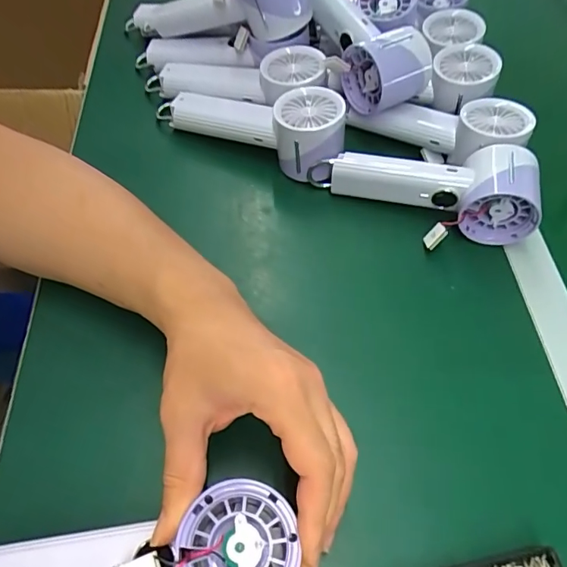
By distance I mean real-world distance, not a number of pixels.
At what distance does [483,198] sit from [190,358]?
26.8 centimetres

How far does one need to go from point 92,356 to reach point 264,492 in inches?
6.75

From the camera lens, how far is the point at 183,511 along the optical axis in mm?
241

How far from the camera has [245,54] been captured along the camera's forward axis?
48.2 centimetres

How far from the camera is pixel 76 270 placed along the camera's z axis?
322 mm

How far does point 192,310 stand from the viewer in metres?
0.273

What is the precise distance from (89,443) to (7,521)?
0.065 meters

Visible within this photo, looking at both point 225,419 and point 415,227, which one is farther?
point 415,227

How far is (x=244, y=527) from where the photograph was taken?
0.809 ft

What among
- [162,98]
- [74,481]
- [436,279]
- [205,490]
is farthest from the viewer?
[162,98]

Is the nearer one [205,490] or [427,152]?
[205,490]

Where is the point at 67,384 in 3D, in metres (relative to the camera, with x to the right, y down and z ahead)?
(-0.158, 0.074, 0.342)

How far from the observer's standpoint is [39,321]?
0.357 m

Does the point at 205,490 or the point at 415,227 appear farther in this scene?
the point at 415,227

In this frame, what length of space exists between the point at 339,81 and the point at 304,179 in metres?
0.112

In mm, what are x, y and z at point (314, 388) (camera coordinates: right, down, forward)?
(17, 57, 252)

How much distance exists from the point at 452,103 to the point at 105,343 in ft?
1.292

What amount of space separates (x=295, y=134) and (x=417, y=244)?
14.3 cm

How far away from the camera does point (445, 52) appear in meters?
0.477

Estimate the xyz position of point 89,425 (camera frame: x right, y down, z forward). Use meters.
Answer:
(-0.139, 0.102, 0.335)

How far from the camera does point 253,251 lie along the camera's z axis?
402 mm

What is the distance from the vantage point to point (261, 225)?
421 mm

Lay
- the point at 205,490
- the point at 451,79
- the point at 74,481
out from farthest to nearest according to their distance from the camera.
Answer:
the point at 451,79 → the point at 74,481 → the point at 205,490
